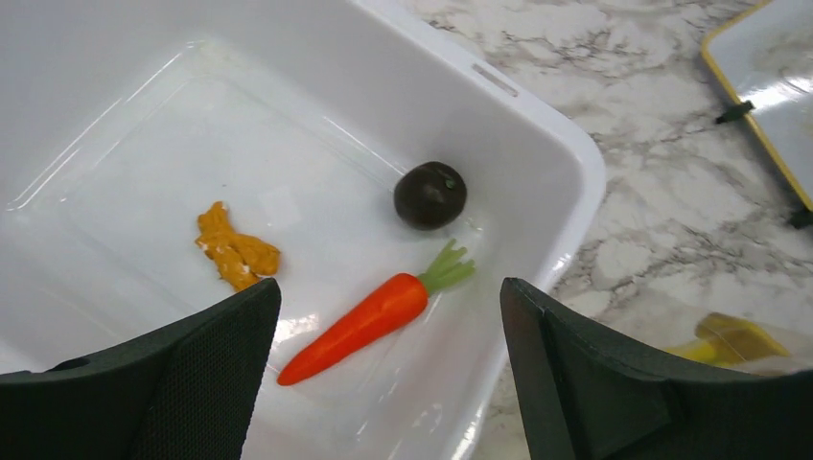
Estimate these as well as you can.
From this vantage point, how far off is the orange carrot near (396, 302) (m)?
0.347 m
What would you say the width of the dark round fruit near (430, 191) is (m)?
0.065 m
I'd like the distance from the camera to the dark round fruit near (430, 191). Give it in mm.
358 mm
